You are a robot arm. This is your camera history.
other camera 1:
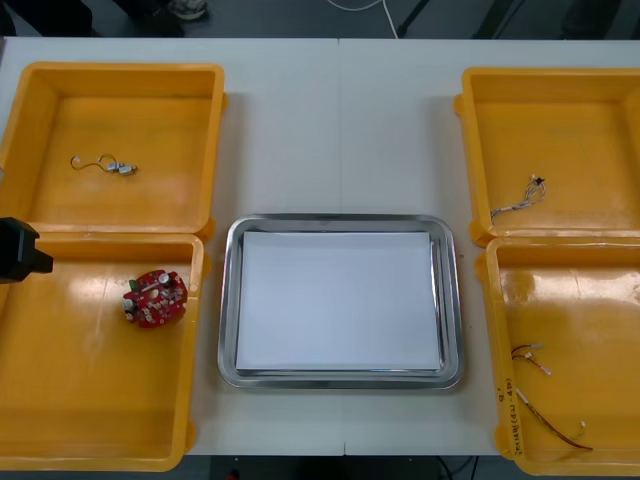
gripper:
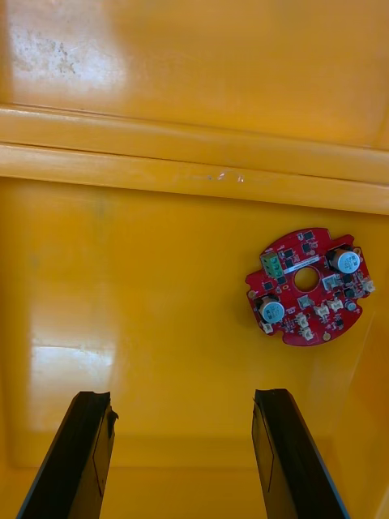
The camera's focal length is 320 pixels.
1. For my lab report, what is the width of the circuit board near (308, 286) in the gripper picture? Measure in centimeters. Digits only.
8.9
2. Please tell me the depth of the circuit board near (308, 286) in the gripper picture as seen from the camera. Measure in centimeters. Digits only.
23.9
